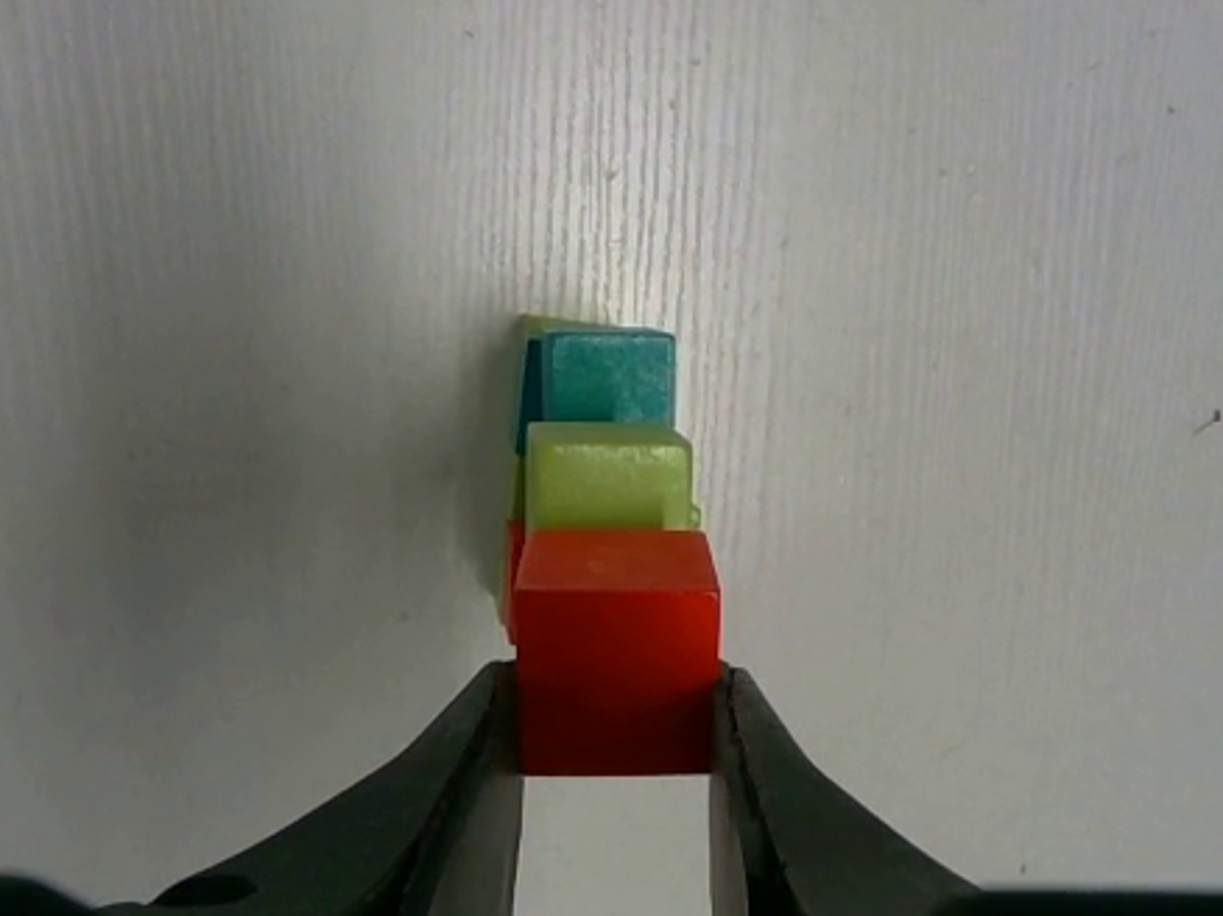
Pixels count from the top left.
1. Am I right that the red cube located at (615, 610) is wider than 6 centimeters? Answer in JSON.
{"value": false}
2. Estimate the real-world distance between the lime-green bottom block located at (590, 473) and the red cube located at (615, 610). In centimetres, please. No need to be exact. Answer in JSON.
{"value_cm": 4}
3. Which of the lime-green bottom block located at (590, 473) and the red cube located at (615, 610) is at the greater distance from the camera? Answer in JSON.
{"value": "lime-green bottom block"}
